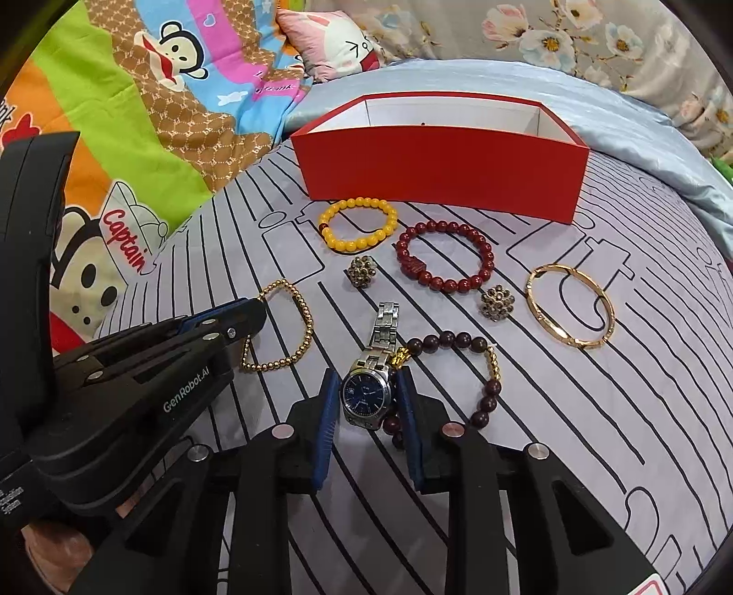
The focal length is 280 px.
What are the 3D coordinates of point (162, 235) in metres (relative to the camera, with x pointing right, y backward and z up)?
(-0.252, -0.273, 0.090)

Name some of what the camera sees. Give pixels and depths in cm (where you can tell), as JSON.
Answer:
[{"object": "gold bangle", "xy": [568, 339]}, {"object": "silver watch", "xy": [367, 396], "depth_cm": 11.4}, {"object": "yellow bead bracelet", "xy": [353, 247]}, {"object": "dark red bead bracelet", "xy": [458, 284]}, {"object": "open red box", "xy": [435, 160], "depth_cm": 17.6}]

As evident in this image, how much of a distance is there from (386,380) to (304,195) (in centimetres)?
20.8

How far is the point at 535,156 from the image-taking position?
0.144 m

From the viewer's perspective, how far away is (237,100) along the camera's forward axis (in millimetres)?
390

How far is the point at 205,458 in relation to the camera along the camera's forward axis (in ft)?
0.202

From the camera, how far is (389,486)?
0.099 metres

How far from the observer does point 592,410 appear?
97 mm

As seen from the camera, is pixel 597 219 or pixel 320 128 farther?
pixel 320 128

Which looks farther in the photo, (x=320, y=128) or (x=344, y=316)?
(x=320, y=128)

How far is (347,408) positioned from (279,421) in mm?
37

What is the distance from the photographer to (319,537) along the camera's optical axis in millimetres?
87

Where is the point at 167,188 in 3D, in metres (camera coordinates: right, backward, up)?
(-0.258, -0.275, 0.154)

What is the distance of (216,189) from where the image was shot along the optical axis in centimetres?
38.3

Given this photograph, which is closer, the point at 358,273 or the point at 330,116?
the point at 358,273

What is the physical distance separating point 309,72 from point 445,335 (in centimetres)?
97.8

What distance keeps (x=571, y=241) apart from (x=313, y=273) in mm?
185

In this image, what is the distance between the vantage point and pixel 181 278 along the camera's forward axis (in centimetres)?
21.0
